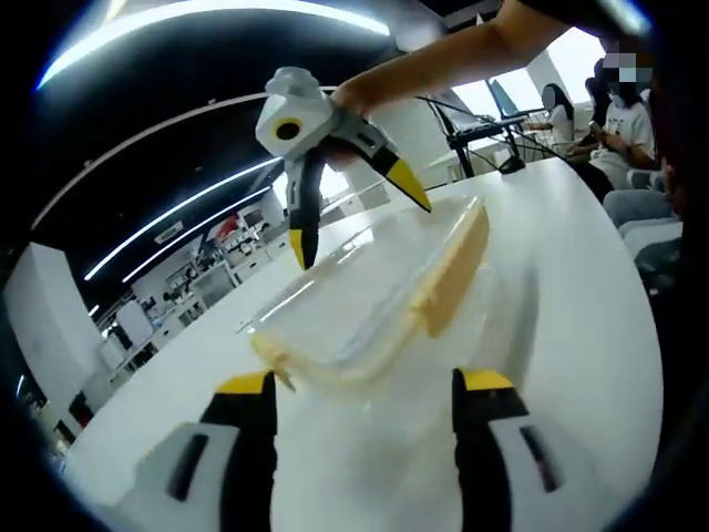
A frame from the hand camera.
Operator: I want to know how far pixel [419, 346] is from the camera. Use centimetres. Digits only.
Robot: 18.0
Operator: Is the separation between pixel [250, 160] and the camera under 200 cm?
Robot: No
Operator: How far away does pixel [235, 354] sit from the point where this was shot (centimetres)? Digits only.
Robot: 33.3
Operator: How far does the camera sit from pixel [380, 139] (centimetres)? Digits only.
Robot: 19.8
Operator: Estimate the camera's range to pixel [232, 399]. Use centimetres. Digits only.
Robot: 7.4
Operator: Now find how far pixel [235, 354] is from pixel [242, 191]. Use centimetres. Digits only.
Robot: 591.6
